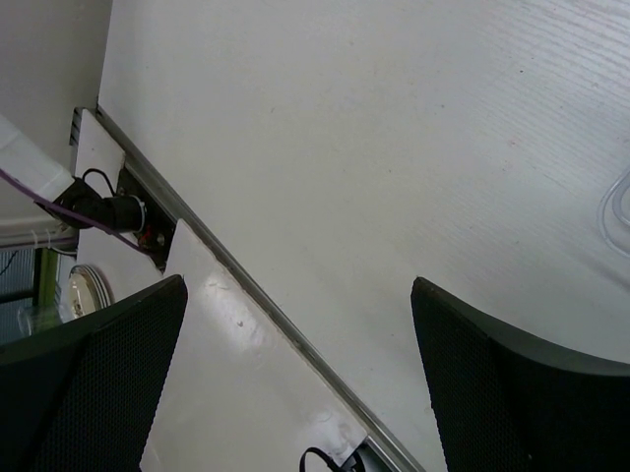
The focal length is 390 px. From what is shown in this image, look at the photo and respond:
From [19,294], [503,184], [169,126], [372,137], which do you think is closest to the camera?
[503,184]

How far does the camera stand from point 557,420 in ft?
0.198

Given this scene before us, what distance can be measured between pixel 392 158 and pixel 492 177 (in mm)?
93

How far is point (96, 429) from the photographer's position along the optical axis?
0.088 meters

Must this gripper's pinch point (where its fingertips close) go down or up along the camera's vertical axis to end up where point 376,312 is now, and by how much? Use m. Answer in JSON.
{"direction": "down", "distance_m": 0.056}

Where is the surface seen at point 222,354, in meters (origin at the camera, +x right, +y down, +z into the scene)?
(-0.138, 0.169, 0.575)

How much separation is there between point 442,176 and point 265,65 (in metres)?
0.255

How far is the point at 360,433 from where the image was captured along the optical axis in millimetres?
424

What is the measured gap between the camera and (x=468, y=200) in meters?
0.324

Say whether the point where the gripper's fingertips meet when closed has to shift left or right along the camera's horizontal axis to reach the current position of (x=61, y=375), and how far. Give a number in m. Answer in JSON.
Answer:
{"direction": "left", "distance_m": 0.044}

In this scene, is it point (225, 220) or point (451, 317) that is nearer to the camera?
point (451, 317)

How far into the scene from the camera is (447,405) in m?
0.109

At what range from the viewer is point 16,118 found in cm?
74.3

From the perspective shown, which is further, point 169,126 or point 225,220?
point 169,126

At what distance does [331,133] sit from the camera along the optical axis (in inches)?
15.91

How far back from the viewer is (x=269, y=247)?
0.487 m

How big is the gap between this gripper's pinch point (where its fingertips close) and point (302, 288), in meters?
0.313

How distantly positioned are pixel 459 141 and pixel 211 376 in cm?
49.7

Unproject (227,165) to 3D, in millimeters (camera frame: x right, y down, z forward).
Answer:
(-117, -102, 517)

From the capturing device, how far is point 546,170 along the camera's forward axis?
0.932 feet

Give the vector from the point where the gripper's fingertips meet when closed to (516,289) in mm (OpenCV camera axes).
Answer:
(168, 22, 159)

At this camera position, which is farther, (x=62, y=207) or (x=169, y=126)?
(x=169, y=126)

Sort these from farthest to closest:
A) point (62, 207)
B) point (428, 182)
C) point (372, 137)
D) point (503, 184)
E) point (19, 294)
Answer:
point (19, 294) → point (62, 207) → point (372, 137) → point (428, 182) → point (503, 184)

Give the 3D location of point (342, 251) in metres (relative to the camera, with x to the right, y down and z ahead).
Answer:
(0.029, 0.010, 0.415)

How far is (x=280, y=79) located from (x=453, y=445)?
0.420 metres

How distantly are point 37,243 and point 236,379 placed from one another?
63.8cm

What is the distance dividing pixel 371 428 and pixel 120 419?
37.6cm
